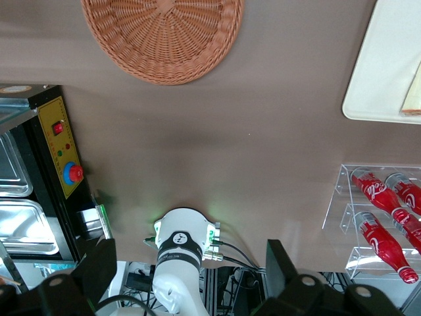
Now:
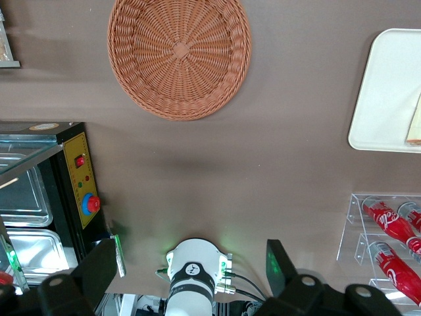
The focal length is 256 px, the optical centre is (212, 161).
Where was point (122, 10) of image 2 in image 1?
out of view
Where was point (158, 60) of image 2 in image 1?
[139, 14]
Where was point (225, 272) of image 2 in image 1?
[213, 241]
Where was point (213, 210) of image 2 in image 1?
[201, 180]
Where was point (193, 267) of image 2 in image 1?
[181, 236]
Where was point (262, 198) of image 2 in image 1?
[251, 168]
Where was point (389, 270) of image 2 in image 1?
[372, 239]
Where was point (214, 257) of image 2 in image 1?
[202, 226]
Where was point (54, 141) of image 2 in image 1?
[27, 105]
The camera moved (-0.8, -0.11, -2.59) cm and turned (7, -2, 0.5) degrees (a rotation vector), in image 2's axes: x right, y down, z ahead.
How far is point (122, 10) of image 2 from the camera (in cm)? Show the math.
Match in image 1: out of view, so can't triangulate
Depth by eye ≈ 50.5 cm
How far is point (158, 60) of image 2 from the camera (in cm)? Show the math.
Match in image 1: (139, 14)
Lens distortion: small
With the camera's turn undone = (139, 14) rotated by (-7, 2, -0.5) degrees = (151, 55)
Shift in x = 151 - 158 = -7 px, too small to triangulate
Depth by eye ≈ 56.5 cm
